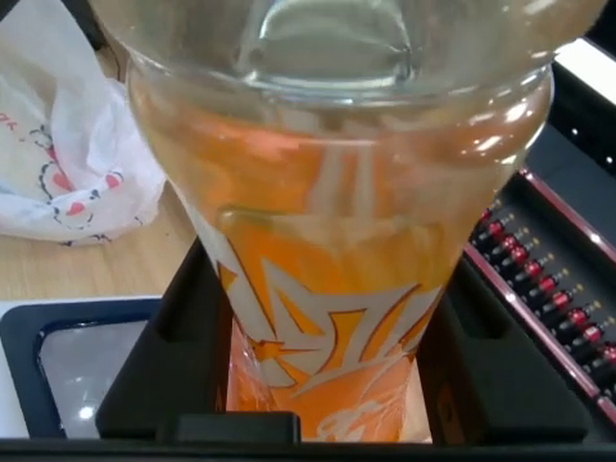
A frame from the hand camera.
Input: Is the separation between the surface at (98,143) and the camera under 17 cm?
Output: No
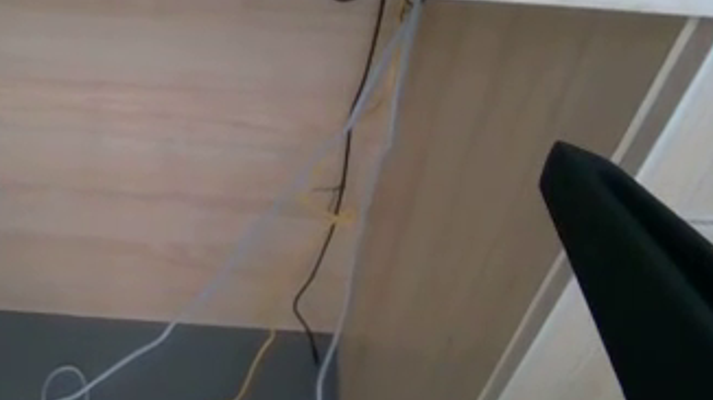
Input: Is the separation between the surface at (261,25) and the camera under 40 cm?
Output: No
